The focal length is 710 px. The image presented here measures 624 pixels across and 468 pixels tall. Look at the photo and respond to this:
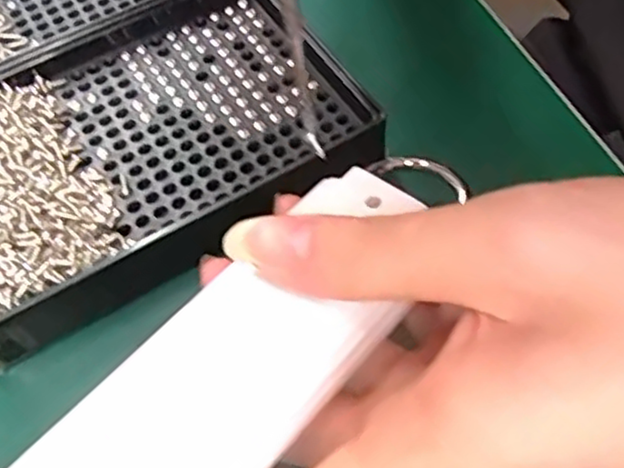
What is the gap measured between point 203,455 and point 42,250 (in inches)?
3.04

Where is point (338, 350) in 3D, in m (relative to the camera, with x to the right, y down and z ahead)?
(0.006, 0.026, 0.162)

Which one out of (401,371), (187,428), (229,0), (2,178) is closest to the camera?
(187,428)

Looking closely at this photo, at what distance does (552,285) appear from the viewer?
131 millimetres

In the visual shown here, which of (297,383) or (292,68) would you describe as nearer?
(297,383)

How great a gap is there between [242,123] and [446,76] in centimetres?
7.7

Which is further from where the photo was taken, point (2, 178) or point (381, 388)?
point (2, 178)

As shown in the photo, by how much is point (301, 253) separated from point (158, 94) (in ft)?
0.337

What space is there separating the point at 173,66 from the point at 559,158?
0.135 meters

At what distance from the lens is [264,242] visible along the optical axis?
0.161 meters

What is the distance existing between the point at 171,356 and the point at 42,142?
9.3 cm

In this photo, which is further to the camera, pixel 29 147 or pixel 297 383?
pixel 29 147

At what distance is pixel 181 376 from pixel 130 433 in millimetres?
16

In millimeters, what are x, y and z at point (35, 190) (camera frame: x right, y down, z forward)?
(-81, -13, 205)

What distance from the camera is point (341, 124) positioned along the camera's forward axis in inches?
8.87

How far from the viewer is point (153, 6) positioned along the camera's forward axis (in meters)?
0.243

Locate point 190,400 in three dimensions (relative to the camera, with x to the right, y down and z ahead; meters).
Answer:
(-0.028, 0.038, 0.161)

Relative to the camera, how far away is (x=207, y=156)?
21.9cm

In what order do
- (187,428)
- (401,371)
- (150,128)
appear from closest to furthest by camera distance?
(187,428) → (401,371) → (150,128)

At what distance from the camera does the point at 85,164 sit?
21.8cm

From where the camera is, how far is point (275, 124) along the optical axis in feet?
0.740

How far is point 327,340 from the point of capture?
0.163 metres

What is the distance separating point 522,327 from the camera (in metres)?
0.135
